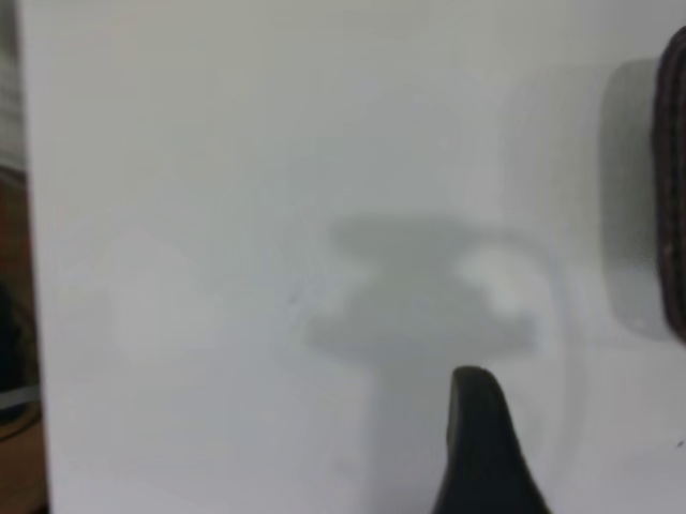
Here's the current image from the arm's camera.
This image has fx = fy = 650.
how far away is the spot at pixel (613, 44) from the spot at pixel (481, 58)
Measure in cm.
Somewhere around 9.4 cm.
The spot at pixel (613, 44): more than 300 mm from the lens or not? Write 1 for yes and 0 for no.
1
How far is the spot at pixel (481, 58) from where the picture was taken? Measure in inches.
It's roughly 19.5 in from the lens.
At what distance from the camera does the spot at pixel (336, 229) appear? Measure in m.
Roughly 0.507 m from the viewpoint.
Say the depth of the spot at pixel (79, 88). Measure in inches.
Roughly 21.1 in from the viewpoint.
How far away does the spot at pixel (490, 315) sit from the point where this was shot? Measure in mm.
490 mm from the camera.
